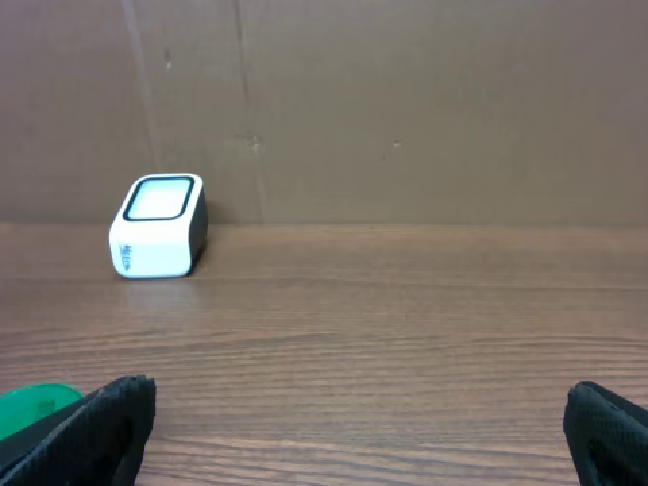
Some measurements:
> How far are you from the green lid? Measure from the fingertips.
The separation between the fingertips and the green lid measures 224 mm.
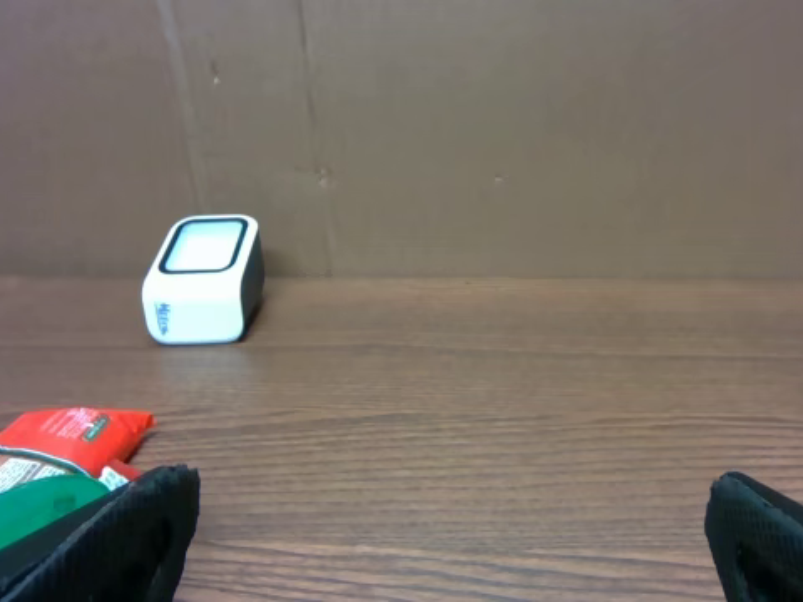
> How far are you from the green lid? Measure from the fingertips.
The separation between the fingertips and the green lid measures 224 mm.
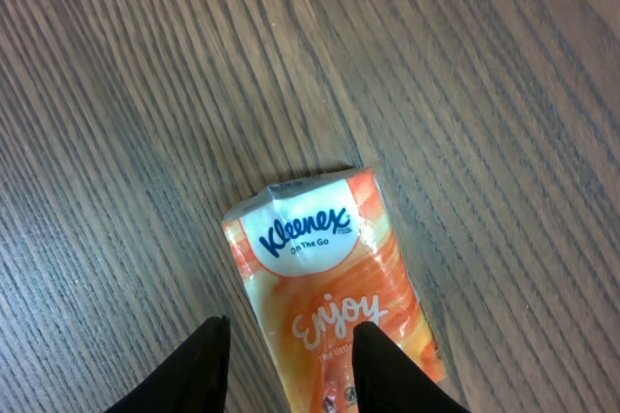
> How far are you from the orange-and-white Kleenex tissue pack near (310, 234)? Measure from the fingertips.
The separation between the fingertips and the orange-and-white Kleenex tissue pack measures 32 mm.
